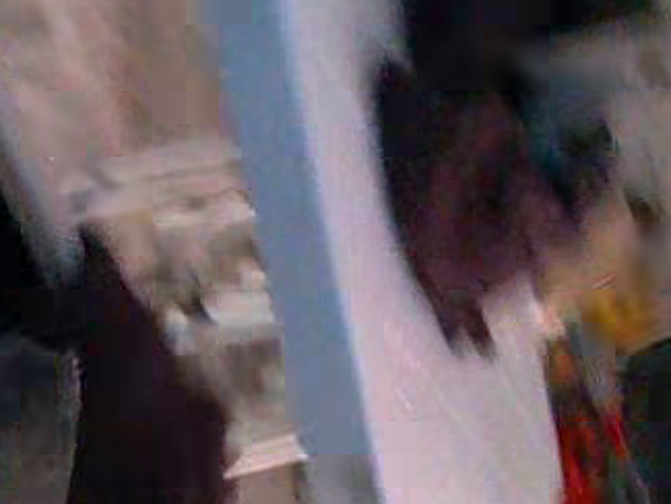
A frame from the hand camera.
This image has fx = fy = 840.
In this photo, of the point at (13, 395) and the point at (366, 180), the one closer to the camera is the point at (13, 395).
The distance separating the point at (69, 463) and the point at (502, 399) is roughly 795 millimeters.
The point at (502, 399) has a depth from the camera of 854 millimeters.
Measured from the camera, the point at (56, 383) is 88 millimeters away.
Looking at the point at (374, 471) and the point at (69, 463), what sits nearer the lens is the point at (69, 463).
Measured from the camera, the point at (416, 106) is 519 millimeters away.
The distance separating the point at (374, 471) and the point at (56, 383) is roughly 394 millimeters.
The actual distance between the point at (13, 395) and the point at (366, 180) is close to 428 millimeters.
